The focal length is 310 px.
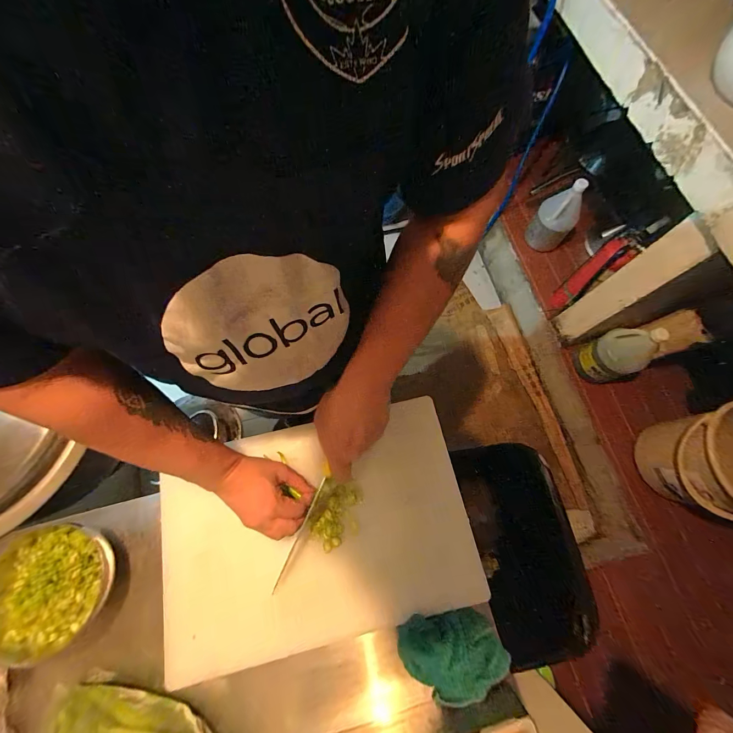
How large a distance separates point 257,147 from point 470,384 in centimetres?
128.3

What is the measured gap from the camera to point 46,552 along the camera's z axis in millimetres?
427

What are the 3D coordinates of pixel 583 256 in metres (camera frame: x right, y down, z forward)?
(0.877, -0.445, 1.256)

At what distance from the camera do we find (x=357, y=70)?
0.505ft

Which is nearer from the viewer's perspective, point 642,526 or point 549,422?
point 642,526

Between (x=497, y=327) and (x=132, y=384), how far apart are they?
4.535ft

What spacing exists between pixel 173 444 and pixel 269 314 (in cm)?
20.5

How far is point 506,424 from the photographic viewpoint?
4.347 feet

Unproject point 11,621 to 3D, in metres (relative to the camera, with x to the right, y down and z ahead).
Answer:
(-0.456, 0.328, 0.400)

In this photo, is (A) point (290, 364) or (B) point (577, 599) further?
(B) point (577, 599)

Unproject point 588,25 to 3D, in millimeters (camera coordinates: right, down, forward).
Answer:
(598, -917, 838)

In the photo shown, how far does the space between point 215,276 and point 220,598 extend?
49.2 centimetres

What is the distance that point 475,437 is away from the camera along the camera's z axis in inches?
53.56

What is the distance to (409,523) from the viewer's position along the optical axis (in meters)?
0.524

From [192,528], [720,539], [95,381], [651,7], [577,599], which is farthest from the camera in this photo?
[720,539]

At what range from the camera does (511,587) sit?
80.4cm

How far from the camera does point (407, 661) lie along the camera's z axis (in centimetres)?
40.8

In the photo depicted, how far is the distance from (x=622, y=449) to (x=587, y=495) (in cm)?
24.7

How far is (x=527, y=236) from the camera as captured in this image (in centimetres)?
133.4

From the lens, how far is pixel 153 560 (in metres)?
0.473

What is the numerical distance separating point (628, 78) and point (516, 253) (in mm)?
590

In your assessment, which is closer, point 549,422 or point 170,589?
point 170,589

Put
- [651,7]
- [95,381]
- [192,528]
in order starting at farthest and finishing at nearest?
[651,7], [192,528], [95,381]
